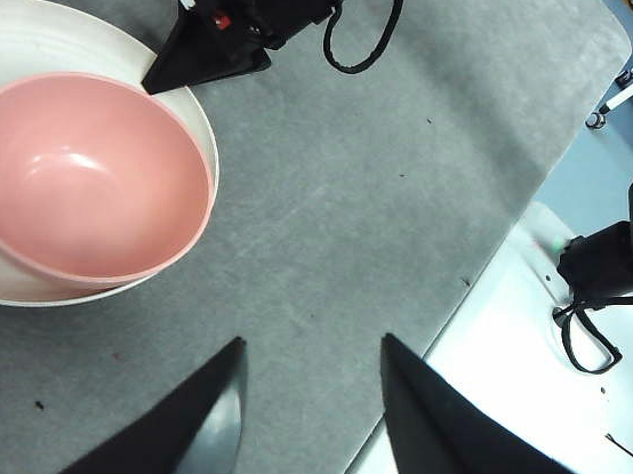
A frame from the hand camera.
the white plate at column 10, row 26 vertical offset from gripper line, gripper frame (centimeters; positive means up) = 7.4
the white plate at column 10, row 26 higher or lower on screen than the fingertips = higher
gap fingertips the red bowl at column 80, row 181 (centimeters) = 24.6
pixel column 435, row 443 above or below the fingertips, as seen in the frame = below
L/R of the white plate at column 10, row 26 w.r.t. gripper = left
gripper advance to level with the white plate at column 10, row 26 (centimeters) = 21.6
